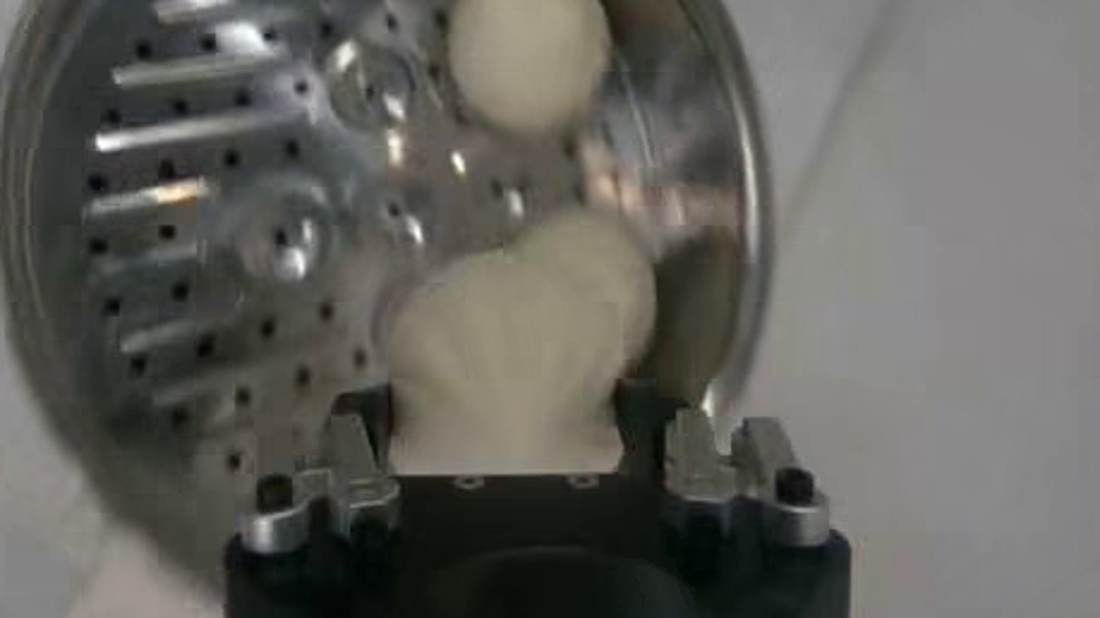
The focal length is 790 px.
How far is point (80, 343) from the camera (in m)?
0.280
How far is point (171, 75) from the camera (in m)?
0.304
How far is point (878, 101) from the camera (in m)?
0.655
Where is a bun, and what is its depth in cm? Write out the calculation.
Location: (530, 37)
Endpoints: (455, 3), (597, 83)
Span in pixels = √((597 − 455)² + (83 − 3)²) = 163 px
Real span ≈ 6.9 cm
Distance from the camera = focal length × real span / span in pixels = 790 × 6.9 / 163 = 33.4 cm
